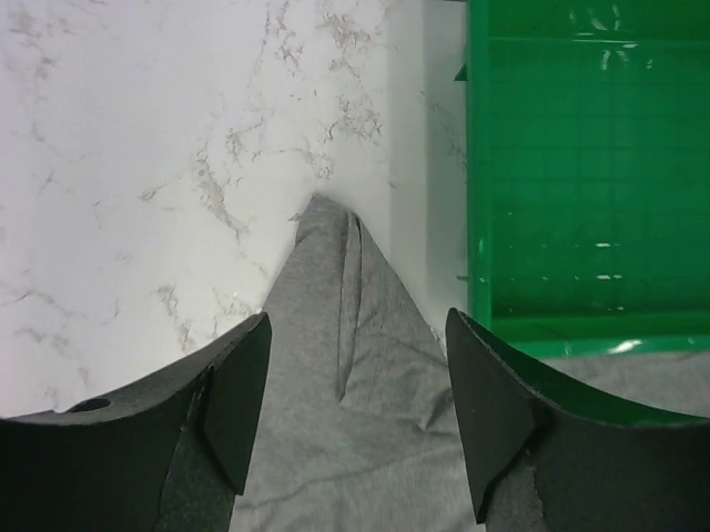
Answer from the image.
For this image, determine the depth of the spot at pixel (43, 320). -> about 316 mm
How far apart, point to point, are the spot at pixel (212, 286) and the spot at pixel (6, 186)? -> about 164 mm
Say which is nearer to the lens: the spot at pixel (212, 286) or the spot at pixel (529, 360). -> the spot at pixel (529, 360)
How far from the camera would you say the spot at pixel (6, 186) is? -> about 311 mm
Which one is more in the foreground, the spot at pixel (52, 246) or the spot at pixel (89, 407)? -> the spot at pixel (89, 407)
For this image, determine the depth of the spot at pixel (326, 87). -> about 322 mm
